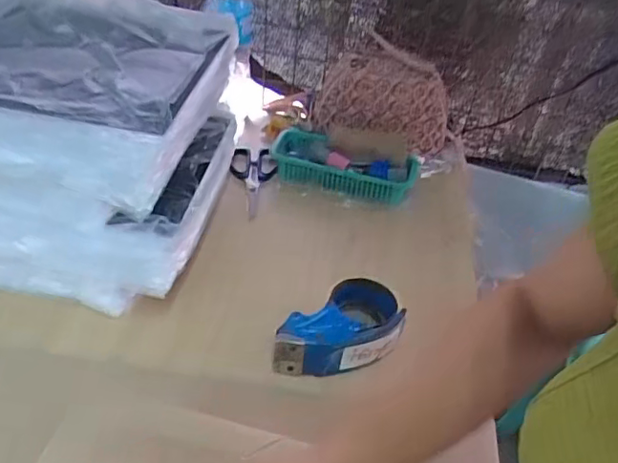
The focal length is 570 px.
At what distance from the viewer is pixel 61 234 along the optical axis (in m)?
0.629

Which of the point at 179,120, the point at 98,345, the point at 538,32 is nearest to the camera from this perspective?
the point at 179,120

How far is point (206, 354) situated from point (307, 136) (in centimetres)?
45.3

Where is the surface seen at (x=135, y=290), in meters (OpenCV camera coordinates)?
(-0.202, 0.069, 0.670)

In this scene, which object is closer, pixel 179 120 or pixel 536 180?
pixel 179 120

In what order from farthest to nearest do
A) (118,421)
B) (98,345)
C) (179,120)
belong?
1. (98,345)
2. (179,120)
3. (118,421)

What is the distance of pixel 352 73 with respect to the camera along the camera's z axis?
95.6 centimetres

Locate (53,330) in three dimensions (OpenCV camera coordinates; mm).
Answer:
(-300, 117, 677)

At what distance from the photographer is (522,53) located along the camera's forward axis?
1100mm

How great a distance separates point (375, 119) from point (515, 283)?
1.925 ft

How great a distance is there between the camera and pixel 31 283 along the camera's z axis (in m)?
0.695

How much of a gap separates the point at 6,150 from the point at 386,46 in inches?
27.63

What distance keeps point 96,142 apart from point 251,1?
0.592 m

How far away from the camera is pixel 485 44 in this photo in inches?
43.35

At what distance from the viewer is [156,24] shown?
0.703 meters

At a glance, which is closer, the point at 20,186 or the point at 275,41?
the point at 20,186

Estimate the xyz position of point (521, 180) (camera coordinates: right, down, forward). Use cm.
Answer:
(44.4, -10.6, 119.8)

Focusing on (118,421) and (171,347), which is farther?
(171,347)

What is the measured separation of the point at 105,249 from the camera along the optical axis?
24.79 inches

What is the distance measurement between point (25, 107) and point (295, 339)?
35.9 cm

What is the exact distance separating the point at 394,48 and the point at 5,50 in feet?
2.164

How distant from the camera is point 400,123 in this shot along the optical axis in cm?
97.7

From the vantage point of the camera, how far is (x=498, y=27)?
1087mm
